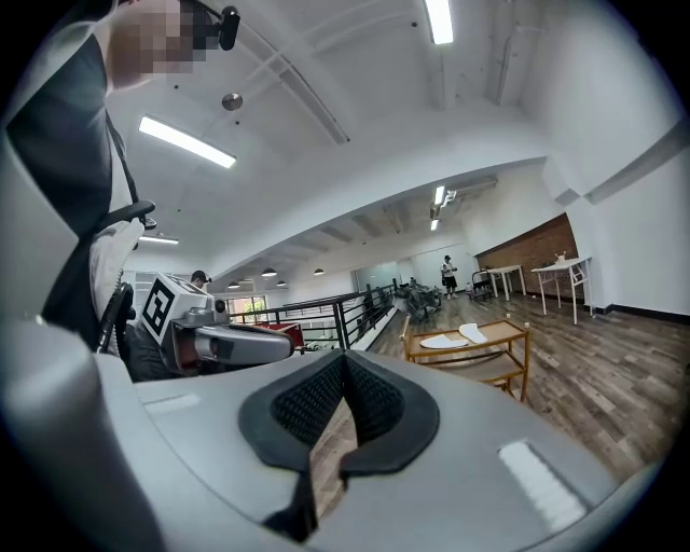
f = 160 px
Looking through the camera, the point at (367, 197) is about 7 ft away.
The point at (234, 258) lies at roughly 11 ft from the camera.
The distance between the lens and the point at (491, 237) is 13 ft.
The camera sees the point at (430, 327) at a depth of 10 ft.
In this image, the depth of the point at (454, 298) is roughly 18 ft.
